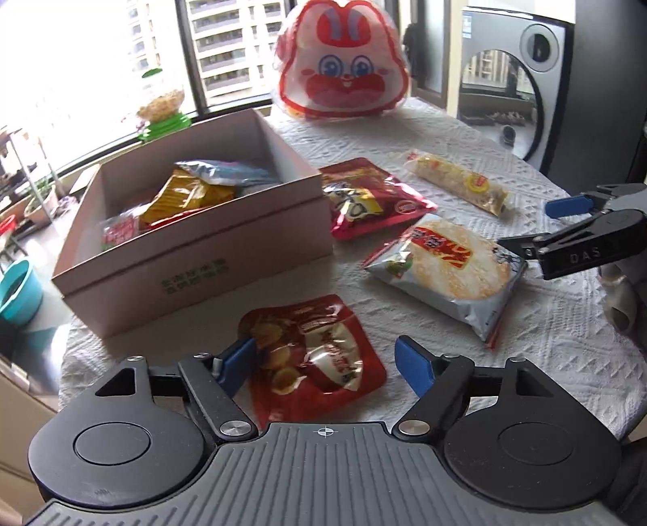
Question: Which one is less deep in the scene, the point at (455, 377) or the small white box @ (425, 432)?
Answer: I'd need a view that shows the small white box, and this one doesn't.

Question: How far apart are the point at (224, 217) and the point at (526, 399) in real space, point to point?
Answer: 17.0 cm

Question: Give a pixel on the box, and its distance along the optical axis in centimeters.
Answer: (193, 251), 17.4 cm

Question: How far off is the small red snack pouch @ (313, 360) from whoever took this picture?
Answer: 13.8 cm

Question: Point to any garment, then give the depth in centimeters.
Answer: This photo doesn't show any garment.

